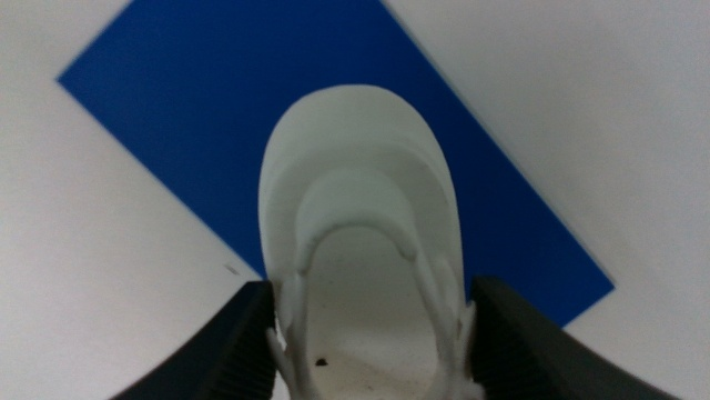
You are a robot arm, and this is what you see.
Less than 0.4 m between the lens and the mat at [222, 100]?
Yes.
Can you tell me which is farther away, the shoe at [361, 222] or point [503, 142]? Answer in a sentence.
Of the shoe at [361, 222] and point [503, 142], the one with the larger depth is point [503, 142].
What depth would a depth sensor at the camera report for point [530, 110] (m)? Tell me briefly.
Along the camera's viewing axis, point [530, 110] is 0.167 m out.
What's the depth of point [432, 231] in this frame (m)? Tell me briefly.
The image puts point [432, 231] at a depth of 0.166 m.
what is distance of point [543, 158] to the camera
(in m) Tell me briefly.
The camera's distance to point [543, 158] comes out to 0.172 m.
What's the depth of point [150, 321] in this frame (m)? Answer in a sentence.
In this image, the depth of point [150, 321] is roughly 0.183 m.
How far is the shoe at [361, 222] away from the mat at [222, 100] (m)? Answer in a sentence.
The straight-line distance between the shoe at [361, 222] and the mat at [222, 100] is 0.073 m.
